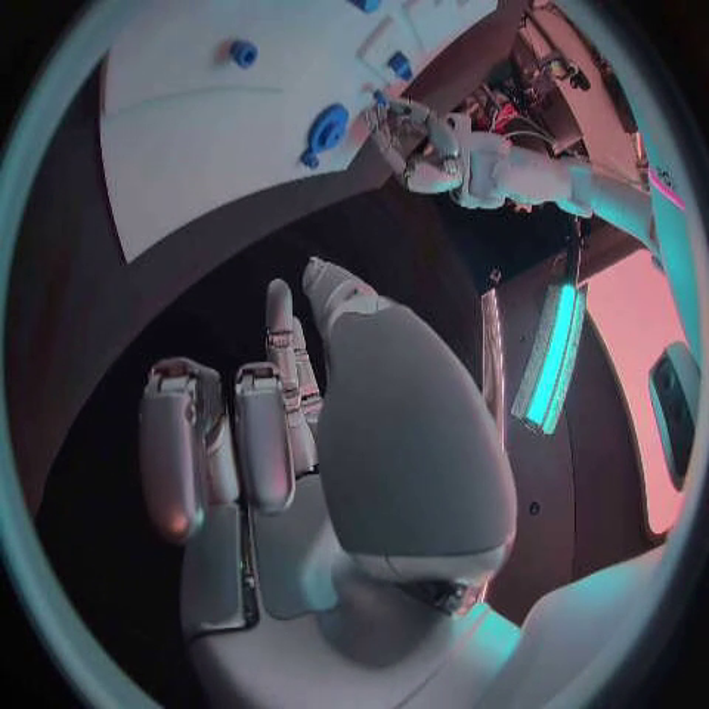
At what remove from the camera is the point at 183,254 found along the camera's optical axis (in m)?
0.173

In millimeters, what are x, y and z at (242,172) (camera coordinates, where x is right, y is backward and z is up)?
(-114, -159, 153)

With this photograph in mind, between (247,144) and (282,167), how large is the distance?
0.080m

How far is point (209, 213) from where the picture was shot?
164 millimetres

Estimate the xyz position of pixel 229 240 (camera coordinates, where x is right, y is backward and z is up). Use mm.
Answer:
(-175, -240, 131)

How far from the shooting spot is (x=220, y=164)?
5.04 inches

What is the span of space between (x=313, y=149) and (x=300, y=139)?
0.98 inches

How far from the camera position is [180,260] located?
175mm

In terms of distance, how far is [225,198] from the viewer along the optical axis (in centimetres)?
16.9

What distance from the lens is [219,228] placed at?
201mm

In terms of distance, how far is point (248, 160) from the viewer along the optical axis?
152 millimetres

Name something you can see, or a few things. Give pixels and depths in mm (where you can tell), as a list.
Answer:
- disc [325,132]: 195 mm
- board [177,148]

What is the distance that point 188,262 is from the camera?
0.620 feet
